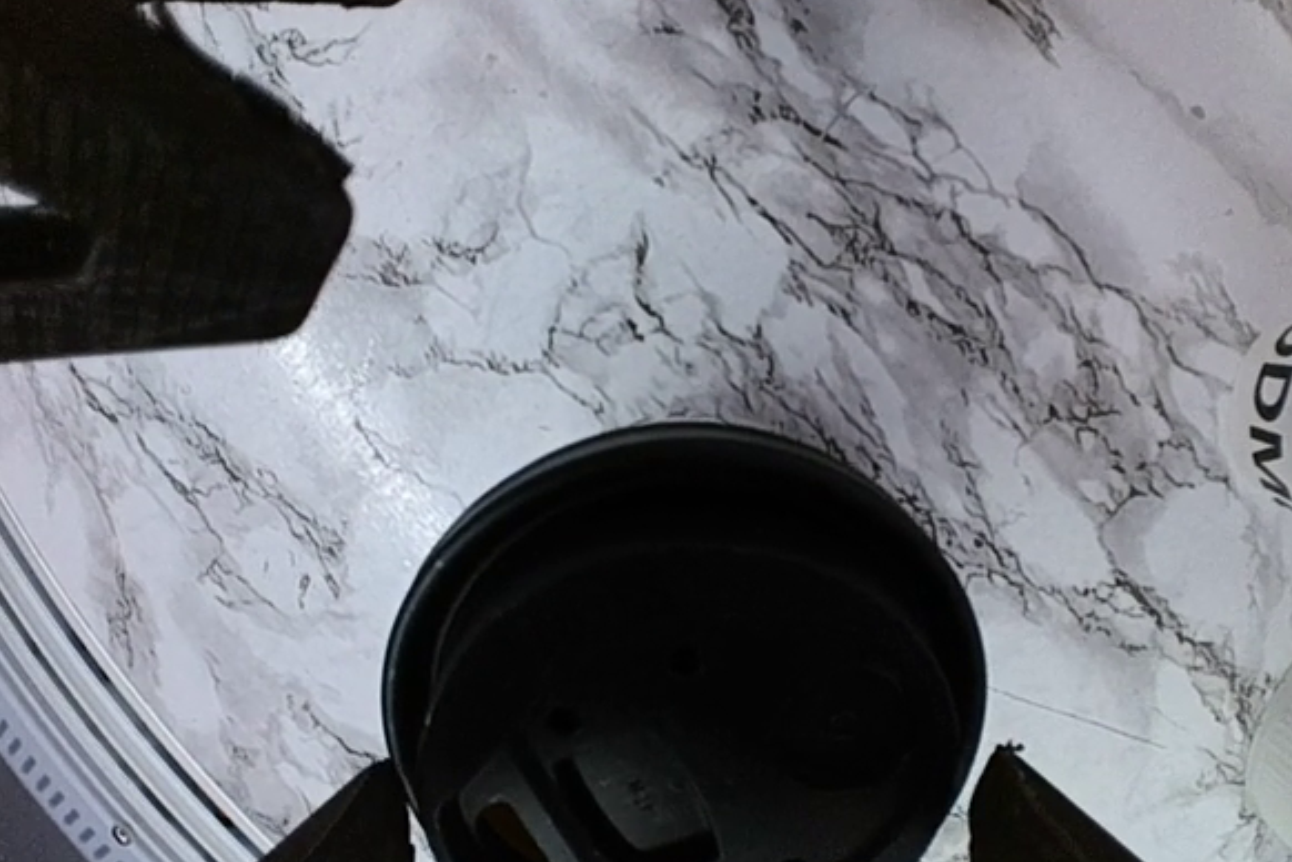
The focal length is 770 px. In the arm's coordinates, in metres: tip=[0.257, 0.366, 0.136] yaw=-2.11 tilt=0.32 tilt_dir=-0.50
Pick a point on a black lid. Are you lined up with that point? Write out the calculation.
Black lid: pixel (684, 660)
Spot straight below the gripper: (692, 811)
Gap right in the image ~ 0.000 m
Gap up in the image ~ 0.024 m
Image right, in the arm's axes = (cos(yaw), sin(yaw)) = (cos(-2.11), sin(-2.11)) = (-0.513, -0.858)
Image up, in the arm's axes = (-sin(yaw), cos(yaw)) = (0.858, -0.513)
Move = gap right * image right + gap up * image up = 0.000 * (-0.513, -0.858) + 0.024 * (0.858, -0.513) = (0.021, -0.012) m
Target = tip + move = (0.257, 0.366) + (0.021, -0.012) = (0.278, 0.354) m
Distance to move = sqrt(0.021**2 + (-0.012)**2) = 0.024 m
Lined up (within 0.02 m)? 0.024 >= 0.02, so no
